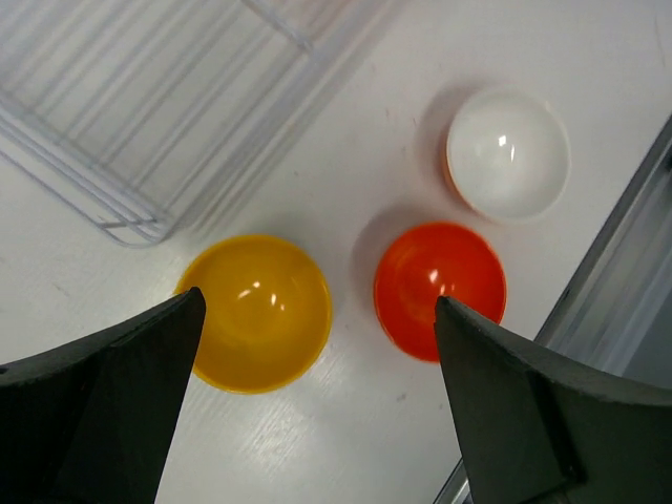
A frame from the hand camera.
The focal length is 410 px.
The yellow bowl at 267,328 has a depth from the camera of 330 mm.
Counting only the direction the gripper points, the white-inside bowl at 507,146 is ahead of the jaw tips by 250 mm.
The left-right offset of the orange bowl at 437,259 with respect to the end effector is 93 mm to the right.
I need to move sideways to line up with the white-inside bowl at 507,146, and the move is 168 mm to the right.
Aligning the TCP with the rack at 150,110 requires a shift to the left.
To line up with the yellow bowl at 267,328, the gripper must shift left.
